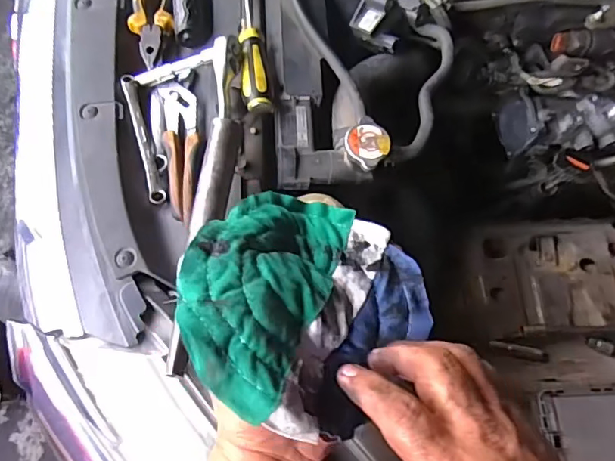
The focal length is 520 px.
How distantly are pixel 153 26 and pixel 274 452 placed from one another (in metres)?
0.497

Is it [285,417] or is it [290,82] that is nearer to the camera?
[285,417]

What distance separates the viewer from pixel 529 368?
0.675 metres

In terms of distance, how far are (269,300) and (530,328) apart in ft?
1.540

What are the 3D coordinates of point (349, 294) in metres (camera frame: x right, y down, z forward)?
(0.028, 0.044, 0.367)

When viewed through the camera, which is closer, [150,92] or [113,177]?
[113,177]

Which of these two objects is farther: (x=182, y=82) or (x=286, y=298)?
(x=182, y=82)

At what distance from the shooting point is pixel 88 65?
0.583 meters

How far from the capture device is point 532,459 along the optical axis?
0.277 meters

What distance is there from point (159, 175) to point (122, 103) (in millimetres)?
98

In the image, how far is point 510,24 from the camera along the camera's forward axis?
2.107 feet

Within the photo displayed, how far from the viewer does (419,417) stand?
270 millimetres

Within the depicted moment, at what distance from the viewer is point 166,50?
0.606 metres

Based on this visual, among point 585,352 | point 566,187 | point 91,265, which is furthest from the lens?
point 566,187

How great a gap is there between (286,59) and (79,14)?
0.890 feet

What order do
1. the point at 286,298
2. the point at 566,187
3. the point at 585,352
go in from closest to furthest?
the point at 286,298 < the point at 585,352 < the point at 566,187

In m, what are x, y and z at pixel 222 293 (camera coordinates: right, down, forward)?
(-0.054, 0.039, 0.324)

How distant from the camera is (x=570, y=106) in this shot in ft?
2.340

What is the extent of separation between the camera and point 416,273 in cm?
38.3

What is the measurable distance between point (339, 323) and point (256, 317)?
6.4 cm

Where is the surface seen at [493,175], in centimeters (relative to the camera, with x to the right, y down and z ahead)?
(27.9, -8.4, 79.9)

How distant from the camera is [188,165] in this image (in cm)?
53.6

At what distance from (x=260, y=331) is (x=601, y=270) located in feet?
1.902
